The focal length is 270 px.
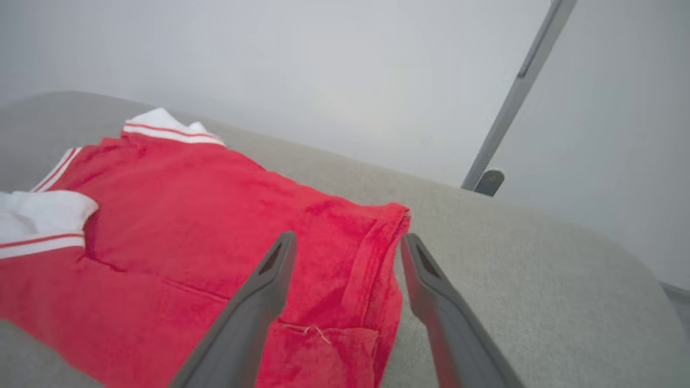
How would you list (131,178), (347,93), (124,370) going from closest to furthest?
(124,370), (131,178), (347,93)

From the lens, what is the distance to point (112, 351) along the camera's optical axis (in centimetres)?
17.8

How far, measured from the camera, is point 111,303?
0.652 feet

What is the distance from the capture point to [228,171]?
1.048 ft

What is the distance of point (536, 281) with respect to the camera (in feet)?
0.858

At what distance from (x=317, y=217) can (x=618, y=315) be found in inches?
12.48

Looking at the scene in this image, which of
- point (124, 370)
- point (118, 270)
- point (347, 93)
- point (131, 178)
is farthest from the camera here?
point (347, 93)

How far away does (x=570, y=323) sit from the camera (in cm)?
23.5

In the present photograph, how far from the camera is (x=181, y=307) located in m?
0.203

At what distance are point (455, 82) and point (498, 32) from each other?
87mm

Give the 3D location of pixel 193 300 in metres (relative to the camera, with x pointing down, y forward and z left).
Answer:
(0.085, 0.208, 0.119)

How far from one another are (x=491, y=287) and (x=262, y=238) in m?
0.223

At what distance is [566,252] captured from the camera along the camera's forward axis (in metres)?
0.295

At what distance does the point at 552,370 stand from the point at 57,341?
0.378 metres

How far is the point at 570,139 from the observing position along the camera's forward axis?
0.465 m

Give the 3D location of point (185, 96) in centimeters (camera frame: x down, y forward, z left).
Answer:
(-22.8, 61.7, 37.3)

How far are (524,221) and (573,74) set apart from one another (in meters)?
0.267

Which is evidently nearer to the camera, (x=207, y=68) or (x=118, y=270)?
(x=118, y=270)

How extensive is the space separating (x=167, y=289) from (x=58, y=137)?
329 mm

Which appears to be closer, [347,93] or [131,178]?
[131,178]

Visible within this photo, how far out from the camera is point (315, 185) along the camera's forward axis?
1.064 feet

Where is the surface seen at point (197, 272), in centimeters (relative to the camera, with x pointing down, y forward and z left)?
(6.8, 22.6, 12.6)
